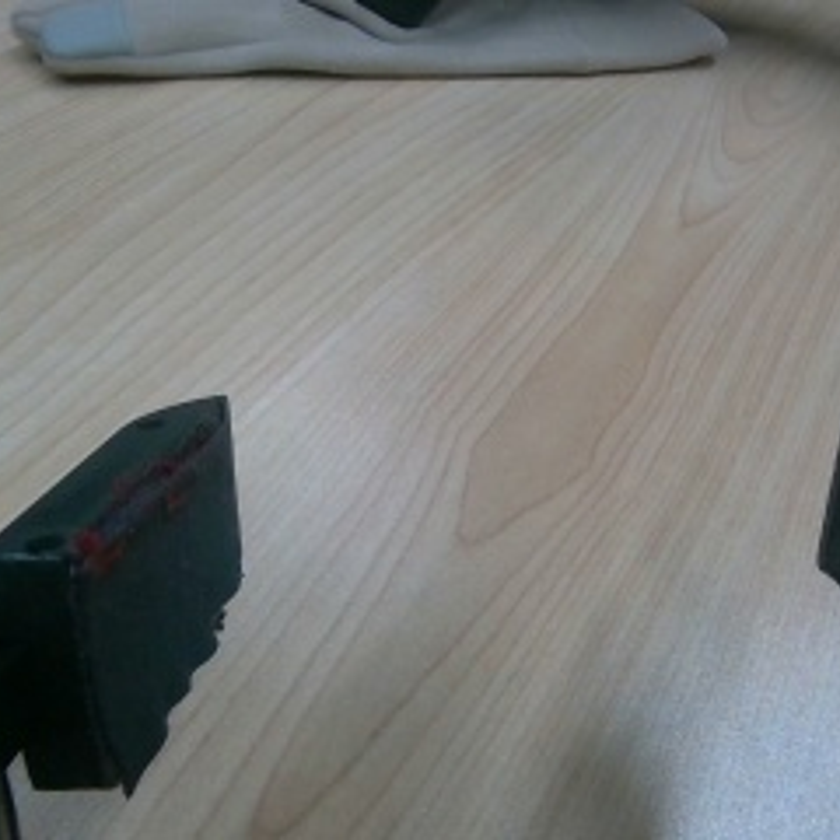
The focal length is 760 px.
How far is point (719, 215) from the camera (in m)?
0.227
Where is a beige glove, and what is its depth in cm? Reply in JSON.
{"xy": [92, 36], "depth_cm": 23.9}
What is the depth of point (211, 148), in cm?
22.6
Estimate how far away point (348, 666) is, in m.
0.126
